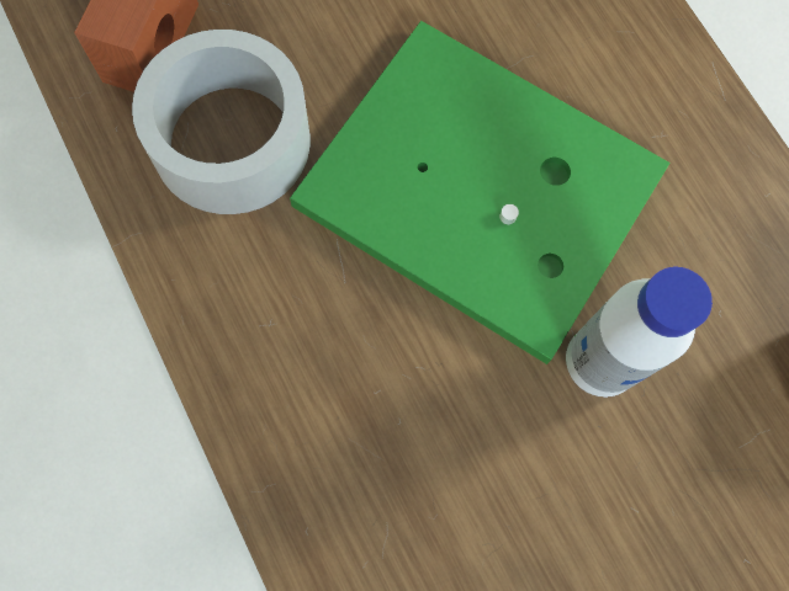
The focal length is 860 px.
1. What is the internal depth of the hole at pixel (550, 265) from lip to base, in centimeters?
0.5cm
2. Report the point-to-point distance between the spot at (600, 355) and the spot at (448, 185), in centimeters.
14.8cm
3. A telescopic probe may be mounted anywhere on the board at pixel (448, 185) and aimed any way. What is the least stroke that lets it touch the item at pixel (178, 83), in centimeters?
0.7cm
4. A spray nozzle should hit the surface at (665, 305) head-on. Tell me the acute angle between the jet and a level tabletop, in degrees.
90°
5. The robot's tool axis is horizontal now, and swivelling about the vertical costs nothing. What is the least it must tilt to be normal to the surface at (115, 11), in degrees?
90°
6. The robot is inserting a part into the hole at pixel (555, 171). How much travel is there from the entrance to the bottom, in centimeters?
0.8cm
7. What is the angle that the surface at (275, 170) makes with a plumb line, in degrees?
1°
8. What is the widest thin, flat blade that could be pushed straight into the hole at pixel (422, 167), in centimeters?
0.7cm
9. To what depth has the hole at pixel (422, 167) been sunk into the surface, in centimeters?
1.1cm
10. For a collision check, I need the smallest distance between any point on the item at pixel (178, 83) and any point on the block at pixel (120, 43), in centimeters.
0.9cm
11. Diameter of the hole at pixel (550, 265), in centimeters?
1.6cm
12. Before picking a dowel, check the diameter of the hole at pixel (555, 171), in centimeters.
1.9cm
